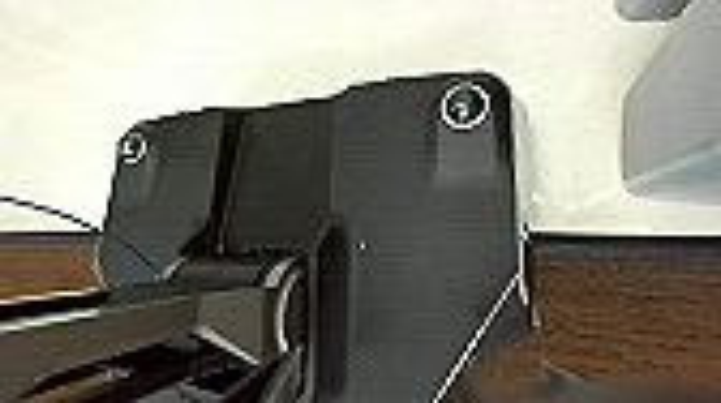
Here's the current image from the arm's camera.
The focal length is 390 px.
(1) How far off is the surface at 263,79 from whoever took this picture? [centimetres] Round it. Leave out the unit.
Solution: 91
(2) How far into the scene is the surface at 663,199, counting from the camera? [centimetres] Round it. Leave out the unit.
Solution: 60
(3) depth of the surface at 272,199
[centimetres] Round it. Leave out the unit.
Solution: 58
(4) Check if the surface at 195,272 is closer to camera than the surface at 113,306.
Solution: no
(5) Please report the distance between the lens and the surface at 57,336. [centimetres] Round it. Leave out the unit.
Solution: 24
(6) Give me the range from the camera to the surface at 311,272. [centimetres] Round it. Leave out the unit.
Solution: 45
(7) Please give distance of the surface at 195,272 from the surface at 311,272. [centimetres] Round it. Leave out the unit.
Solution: 13
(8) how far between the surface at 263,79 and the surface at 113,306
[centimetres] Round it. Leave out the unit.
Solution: 73
